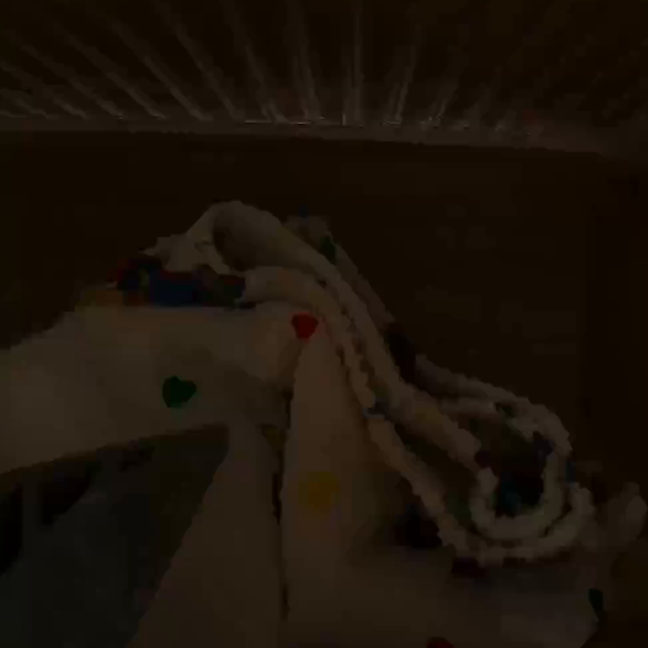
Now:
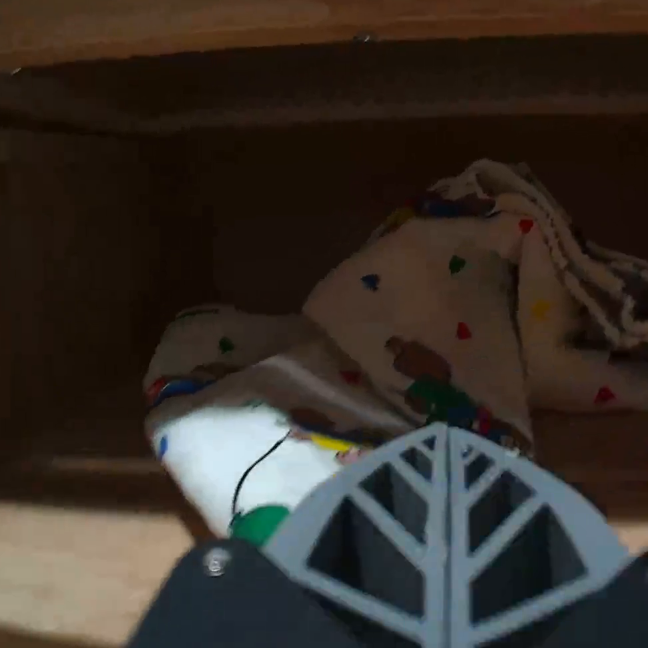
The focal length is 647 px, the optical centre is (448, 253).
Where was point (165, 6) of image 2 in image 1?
out of view
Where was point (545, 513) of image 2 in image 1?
on the gripper
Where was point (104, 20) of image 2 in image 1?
out of view
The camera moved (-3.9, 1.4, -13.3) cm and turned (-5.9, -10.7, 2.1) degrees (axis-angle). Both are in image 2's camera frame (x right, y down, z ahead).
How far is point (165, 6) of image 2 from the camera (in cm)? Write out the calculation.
Match in image 1: out of view, so can't triangulate
Estimated depth ~ 17.5 cm
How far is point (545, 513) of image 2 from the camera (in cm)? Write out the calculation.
Match in image 1: it moves with the camera, so can't triangulate
Estimated depth ~ 8.7 cm
